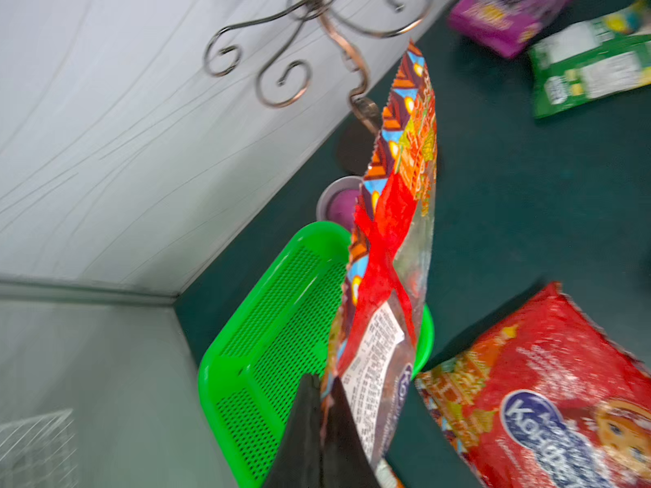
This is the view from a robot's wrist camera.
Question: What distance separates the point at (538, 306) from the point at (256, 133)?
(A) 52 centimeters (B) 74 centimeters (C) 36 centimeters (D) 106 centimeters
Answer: (A) 52 centimeters

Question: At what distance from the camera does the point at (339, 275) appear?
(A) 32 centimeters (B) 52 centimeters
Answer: (B) 52 centimeters

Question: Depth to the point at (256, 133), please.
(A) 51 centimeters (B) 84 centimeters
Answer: (A) 51 centimeters

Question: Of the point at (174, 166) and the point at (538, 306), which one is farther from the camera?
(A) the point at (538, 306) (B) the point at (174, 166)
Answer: (B) the point at (174, 166)

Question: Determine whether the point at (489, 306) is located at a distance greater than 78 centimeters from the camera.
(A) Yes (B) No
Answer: (B) No

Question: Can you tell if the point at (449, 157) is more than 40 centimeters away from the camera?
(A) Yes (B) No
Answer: (A) Yes

